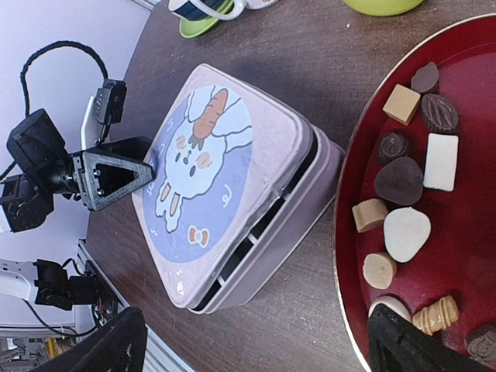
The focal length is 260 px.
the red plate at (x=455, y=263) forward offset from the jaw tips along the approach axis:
3.9 centimeters
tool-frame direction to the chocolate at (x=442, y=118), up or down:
up
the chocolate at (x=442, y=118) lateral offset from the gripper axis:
12.7 centimeters to the right
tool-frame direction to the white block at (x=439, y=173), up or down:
up
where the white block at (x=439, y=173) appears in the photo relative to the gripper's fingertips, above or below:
above
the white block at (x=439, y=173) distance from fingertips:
14.1 centimeters
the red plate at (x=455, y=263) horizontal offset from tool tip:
13.4 centimeters to the right
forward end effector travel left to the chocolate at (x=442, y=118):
8.7 centimeters
